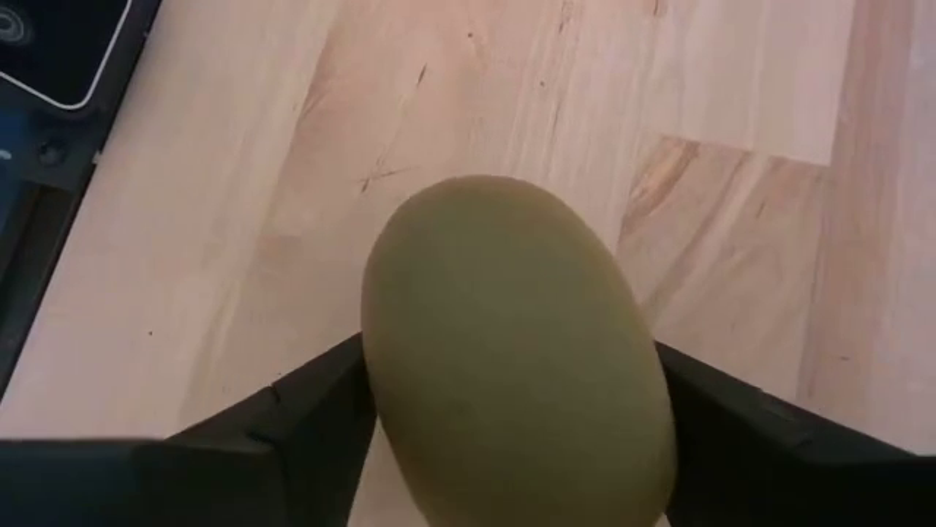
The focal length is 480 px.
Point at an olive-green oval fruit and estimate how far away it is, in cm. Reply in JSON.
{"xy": [518, 381], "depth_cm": 6.8}
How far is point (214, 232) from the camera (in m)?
0.130
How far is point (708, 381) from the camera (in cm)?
8.0
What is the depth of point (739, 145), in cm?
11.9
